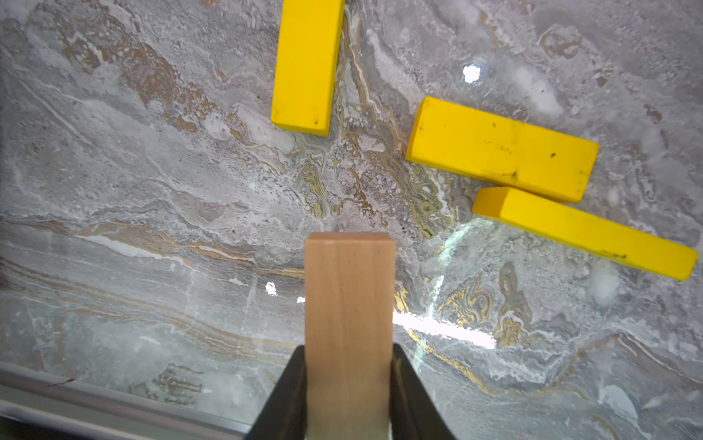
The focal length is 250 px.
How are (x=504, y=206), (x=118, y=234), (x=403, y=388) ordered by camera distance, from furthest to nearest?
1. (x=118, y=234)
2. (x=504, y=206)
3. (x=403, y=388)

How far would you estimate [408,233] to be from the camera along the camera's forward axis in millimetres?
146

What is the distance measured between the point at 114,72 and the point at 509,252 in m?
0.255

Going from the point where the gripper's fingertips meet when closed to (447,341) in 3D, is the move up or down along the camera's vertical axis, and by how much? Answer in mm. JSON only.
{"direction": "down", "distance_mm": 21}

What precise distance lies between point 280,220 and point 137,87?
0.112 meters

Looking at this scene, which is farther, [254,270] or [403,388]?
[254,270]

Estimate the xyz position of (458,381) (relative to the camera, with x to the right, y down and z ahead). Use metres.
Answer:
(0.068, 0.096, 0.153)

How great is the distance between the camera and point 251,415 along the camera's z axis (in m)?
0.163

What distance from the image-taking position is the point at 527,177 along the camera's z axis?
0.412 feet

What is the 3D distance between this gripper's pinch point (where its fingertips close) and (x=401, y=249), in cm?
6.8

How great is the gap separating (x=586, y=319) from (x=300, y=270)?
17.3 cm

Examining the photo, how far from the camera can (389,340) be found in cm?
8.1

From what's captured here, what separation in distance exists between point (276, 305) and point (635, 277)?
0.697ft

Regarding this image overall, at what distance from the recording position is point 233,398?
162 millimetres

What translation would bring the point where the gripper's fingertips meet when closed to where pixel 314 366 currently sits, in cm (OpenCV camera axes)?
(-1.1, -0.5, -1.5)

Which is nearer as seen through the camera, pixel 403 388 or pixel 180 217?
pixel 403 388

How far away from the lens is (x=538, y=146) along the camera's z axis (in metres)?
0.124

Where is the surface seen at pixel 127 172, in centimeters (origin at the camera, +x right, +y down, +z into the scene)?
(-13.7, -2.5, 15.2)

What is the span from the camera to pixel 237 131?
146mm

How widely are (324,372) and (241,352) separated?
10.5 cm

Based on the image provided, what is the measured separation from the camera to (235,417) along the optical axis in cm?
16.4

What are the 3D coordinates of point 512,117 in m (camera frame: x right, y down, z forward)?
(0.092, -0.052, 0.138)

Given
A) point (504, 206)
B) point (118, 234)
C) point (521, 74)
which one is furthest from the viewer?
point (118, 234)

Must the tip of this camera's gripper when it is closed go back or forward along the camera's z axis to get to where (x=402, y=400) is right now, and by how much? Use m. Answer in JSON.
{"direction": "back", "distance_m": 0.025}

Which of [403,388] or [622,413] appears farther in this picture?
[622,413]

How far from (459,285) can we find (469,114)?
0.295 feet

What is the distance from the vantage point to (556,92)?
136 millimetres
